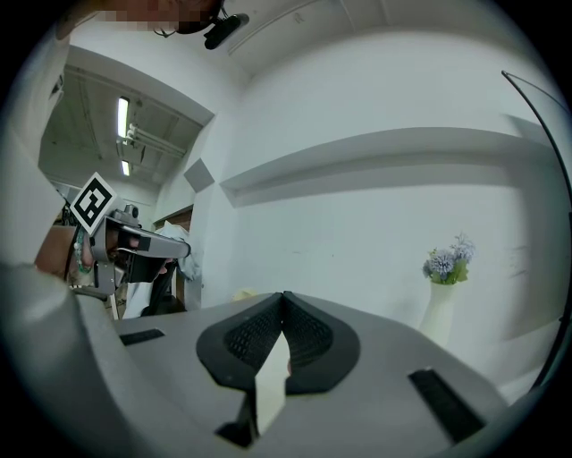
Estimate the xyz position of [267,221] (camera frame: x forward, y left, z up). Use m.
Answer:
(0.778, 0.116, 0.030)

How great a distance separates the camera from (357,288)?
467 millimetres

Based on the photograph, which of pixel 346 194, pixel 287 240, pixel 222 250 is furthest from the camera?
pixel 222 250

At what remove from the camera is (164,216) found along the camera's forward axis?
7.128ft

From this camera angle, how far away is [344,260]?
51.7 centimetres

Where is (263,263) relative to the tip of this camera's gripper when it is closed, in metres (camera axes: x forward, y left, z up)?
(0.637, 0.131, -0.156)

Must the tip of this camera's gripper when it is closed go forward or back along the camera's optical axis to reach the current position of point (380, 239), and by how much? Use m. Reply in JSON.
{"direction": "forward", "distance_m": 0.349}

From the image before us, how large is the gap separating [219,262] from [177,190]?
1.822 metres

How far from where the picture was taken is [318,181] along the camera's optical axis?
2.106ft

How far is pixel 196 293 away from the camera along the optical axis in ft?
2.548

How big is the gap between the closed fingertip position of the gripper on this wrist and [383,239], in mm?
506

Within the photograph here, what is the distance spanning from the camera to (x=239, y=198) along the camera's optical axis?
3.183ft

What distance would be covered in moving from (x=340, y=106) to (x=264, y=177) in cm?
55.6

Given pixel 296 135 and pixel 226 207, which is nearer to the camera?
pixel 296 135

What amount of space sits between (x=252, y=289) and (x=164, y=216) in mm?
2656

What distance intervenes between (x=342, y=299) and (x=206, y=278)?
2.687ft

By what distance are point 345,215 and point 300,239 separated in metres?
0.234

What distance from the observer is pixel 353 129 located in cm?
41.3

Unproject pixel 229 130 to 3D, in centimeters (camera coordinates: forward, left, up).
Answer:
(92.5, 48.2, 79.7)

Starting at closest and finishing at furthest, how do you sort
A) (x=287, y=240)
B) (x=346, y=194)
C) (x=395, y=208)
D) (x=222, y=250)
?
(x=395, y=208), (x=346, y=194), (x=287, y=240), (x=222, y=250)

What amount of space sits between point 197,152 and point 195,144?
299 mm

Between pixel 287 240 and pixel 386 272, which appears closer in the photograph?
pixel 386 272

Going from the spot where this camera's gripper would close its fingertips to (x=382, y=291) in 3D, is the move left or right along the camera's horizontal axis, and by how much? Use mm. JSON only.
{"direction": "right", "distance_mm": 363}

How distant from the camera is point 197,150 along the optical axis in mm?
869

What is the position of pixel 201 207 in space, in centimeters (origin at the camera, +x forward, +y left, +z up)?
(92.2, 65.5, 14.2)

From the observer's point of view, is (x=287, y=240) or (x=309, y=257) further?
(x=287, y=240)

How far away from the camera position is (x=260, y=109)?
79.9cm
